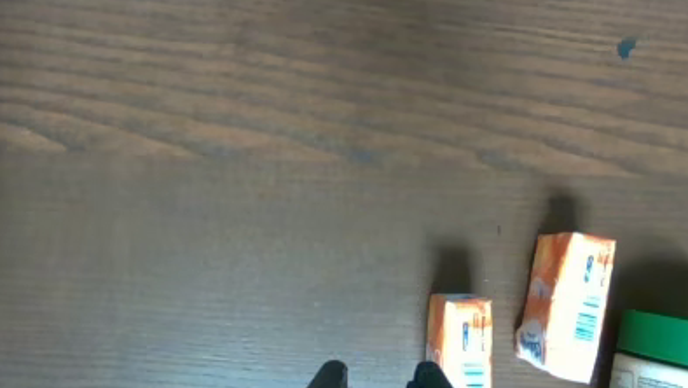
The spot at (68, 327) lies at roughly 33cm from the camera.
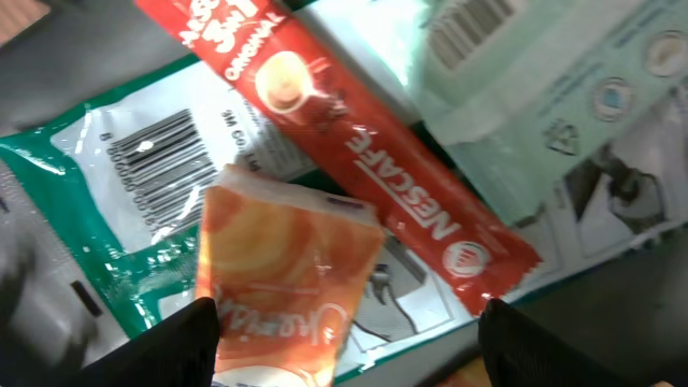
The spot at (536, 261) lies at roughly 13cm from the camera.
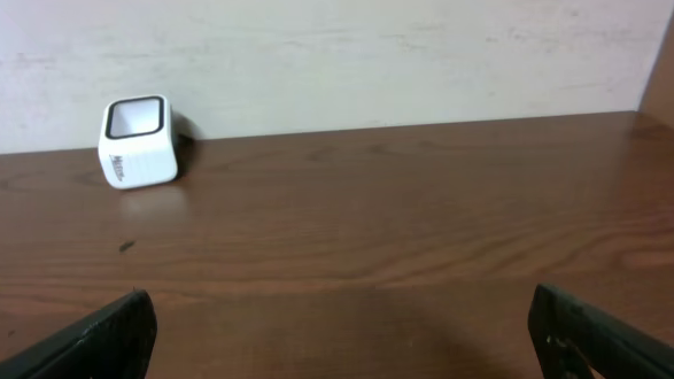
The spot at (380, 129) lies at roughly 60cm from the camera.
